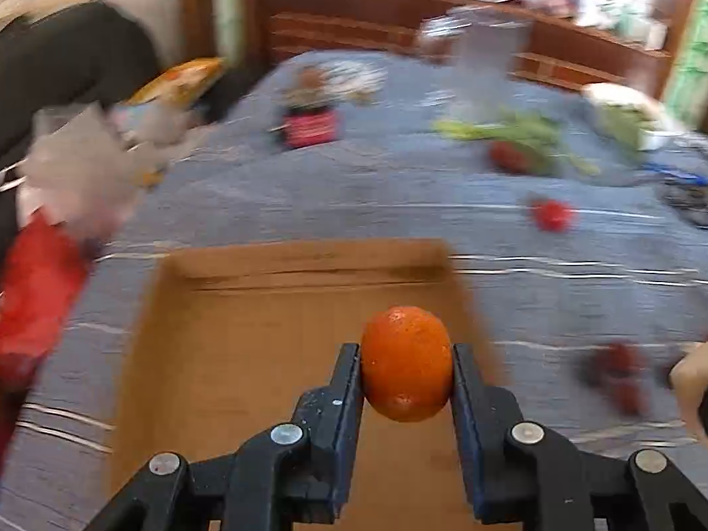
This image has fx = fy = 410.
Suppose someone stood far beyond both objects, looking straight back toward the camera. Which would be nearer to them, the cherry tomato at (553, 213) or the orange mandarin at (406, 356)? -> The cherry tomato.
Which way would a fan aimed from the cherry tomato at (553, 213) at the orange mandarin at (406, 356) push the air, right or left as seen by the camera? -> Left.
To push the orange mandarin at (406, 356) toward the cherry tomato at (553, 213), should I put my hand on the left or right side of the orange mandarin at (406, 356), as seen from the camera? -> Left.
